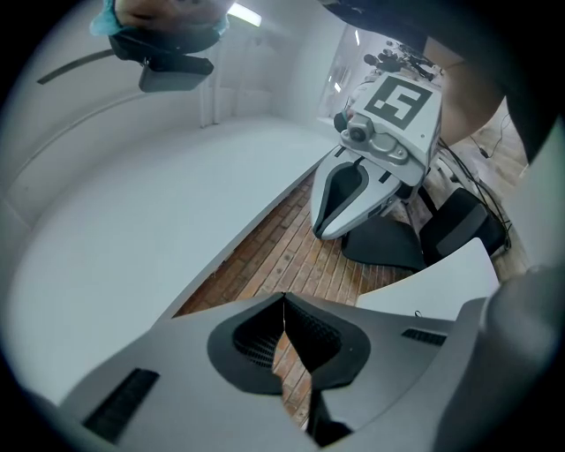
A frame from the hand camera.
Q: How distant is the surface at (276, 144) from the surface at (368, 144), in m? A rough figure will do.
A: ~1.21 m
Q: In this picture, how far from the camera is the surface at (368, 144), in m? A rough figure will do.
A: ~0.11 m
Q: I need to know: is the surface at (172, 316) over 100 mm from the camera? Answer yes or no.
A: yes
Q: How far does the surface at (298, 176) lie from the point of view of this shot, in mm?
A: ~856 mm
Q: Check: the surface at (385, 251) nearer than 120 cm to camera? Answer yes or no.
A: yes
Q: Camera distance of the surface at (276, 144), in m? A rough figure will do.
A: ~1.11 m
